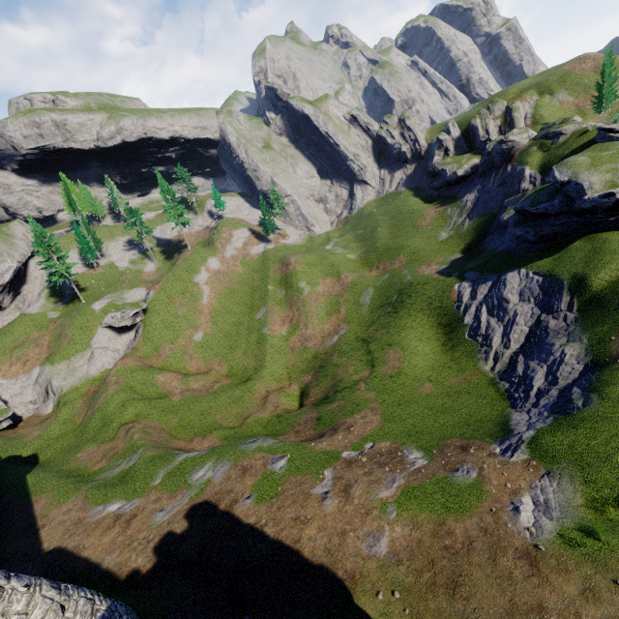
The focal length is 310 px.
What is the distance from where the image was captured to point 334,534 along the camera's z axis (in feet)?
59.3

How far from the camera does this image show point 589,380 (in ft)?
72.7

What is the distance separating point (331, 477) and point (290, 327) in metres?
31.7

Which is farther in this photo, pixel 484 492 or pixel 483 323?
pixel 483 323

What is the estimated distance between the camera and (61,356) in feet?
161

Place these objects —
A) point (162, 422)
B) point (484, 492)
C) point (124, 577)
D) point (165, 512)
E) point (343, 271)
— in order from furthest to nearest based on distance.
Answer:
point (343, 271)
point (162, 422)
point (165, 512)
point (124, 577)
point (484, 492)

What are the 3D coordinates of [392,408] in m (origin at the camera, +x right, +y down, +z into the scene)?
(8.15, 9.76, 30.48)

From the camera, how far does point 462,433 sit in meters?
24.5

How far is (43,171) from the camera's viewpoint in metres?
72.9

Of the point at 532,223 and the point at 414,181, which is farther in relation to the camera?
the point at 414,181

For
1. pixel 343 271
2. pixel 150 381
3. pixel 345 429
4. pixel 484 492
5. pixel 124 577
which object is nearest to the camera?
pixel 484 492

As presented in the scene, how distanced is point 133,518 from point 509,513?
25303 mm

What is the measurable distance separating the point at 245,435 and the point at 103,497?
1323cm

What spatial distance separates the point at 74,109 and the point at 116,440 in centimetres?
7860

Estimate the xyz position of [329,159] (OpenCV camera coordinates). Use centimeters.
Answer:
(508, -3854, 7931)

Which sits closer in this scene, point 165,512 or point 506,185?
point 165,512

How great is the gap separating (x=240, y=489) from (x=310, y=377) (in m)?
21.2

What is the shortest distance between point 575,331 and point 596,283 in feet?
16.0

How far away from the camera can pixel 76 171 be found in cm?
7556

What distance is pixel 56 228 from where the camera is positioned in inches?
3024

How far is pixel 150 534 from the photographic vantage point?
2170cm

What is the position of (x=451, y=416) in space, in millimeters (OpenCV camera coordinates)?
(12440, 9383, 27172)

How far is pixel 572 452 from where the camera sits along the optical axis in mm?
18016
